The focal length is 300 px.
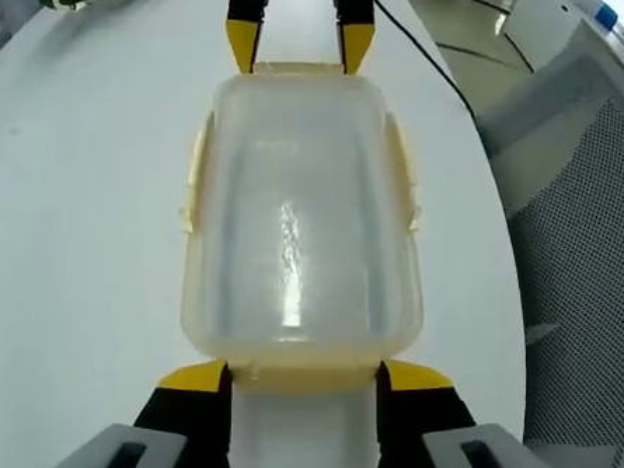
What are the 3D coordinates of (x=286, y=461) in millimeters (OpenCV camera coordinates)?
(-17, 152, 155)

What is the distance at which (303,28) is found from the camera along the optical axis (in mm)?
322

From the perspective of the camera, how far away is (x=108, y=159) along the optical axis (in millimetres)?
234

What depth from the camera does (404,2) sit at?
1.278 ft

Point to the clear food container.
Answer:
(300, 222)

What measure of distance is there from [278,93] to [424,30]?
34.1cm

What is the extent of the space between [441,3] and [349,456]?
327.6cm

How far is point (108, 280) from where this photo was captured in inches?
7.59

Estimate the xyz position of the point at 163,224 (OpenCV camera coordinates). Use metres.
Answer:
(-0.116, -0.006, 0.213)

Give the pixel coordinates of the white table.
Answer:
[60,250]

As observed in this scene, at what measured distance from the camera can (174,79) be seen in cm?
27.7

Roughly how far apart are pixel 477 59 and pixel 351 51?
224.9cm

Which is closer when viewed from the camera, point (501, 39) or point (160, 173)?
point (160, 173)

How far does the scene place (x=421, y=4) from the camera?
1951 mm

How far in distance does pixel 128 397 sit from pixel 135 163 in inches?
7.82

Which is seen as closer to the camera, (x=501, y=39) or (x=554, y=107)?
(x=554, y=107)

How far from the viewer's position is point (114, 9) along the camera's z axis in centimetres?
37.6

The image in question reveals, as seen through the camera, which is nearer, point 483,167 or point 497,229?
point 497,229

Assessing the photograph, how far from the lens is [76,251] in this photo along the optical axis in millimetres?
199
